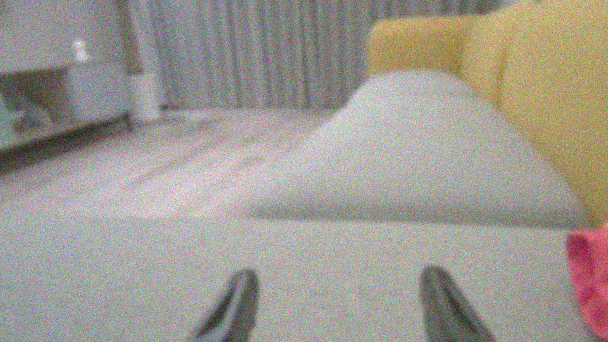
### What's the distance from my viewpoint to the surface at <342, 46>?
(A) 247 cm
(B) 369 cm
(B) 369 cm

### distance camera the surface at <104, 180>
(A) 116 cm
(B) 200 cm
(B) 200 cm

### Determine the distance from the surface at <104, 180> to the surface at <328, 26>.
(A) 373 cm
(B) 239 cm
(B) 239 cm

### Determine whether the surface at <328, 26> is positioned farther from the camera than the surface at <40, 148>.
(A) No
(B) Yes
(B) Yes

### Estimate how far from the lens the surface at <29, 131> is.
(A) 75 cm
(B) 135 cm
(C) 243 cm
(C) 243 cm

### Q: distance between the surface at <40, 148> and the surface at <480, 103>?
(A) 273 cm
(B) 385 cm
(A) 273 cm

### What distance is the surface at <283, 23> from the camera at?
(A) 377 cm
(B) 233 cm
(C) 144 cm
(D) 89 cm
(A) 377 cm

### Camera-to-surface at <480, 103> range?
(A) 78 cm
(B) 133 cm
(B) 133 cm

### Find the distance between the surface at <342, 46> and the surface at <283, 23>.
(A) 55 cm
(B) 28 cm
(A) 55 cm

